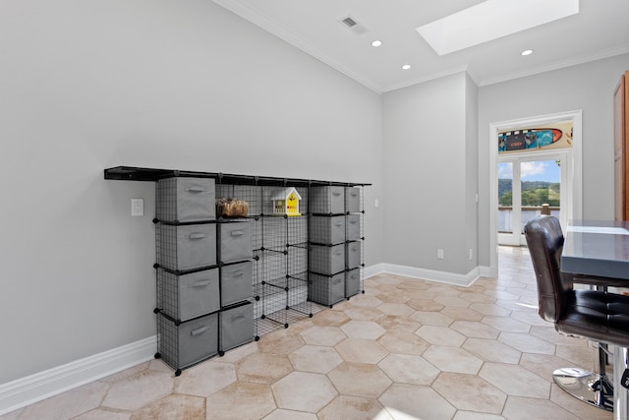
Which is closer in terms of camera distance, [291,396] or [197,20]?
[291,396]

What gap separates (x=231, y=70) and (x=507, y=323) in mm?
3184

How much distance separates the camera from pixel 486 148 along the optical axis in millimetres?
4254

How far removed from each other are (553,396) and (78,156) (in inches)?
117

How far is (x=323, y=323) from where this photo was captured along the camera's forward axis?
107 inches

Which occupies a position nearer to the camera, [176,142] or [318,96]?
[176,142]

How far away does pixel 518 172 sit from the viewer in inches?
285

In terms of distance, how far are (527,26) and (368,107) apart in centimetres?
186

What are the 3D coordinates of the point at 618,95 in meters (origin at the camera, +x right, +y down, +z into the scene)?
(3.10, -1.16, 3.19)

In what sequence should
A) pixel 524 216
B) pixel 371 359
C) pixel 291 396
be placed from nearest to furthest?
pixel 291 396
pixel 371 359
pixel 524 216

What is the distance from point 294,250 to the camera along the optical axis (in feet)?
10.4

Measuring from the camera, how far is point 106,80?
1928mm

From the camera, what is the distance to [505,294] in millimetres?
3520

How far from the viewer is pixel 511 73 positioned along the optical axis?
400 centimetres

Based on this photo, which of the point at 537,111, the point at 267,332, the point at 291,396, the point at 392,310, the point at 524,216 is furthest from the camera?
the point at 524,216

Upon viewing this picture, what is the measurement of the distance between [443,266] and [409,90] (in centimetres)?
240

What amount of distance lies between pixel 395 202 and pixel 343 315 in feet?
6.80

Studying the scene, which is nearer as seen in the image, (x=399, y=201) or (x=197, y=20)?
(x=197, y=20)

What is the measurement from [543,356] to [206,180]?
8.32ft

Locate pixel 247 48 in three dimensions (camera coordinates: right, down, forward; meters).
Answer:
(-0.58, -1.40, 2.72)

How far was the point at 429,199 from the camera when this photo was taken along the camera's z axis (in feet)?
13.5

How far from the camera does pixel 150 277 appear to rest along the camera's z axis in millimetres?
2127

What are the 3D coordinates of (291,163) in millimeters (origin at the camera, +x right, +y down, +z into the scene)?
(-232, -464, 3150)
